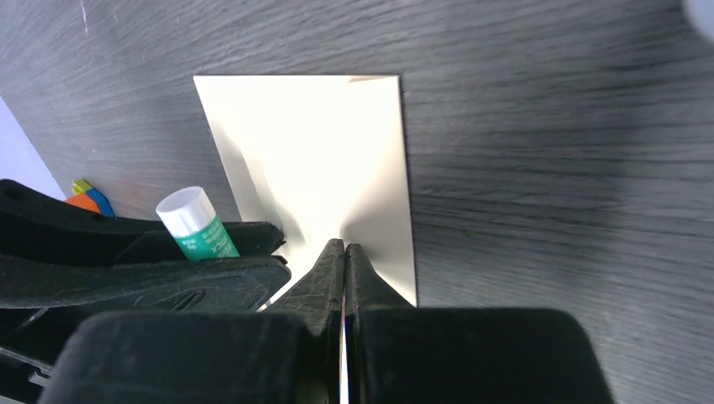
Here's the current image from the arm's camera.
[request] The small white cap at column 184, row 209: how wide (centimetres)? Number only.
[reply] 1.8
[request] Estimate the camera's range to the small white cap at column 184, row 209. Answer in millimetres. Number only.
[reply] 138
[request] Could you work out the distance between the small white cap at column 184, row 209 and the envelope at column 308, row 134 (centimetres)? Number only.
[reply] 5.5
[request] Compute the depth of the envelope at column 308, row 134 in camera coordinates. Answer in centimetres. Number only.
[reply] 13.5
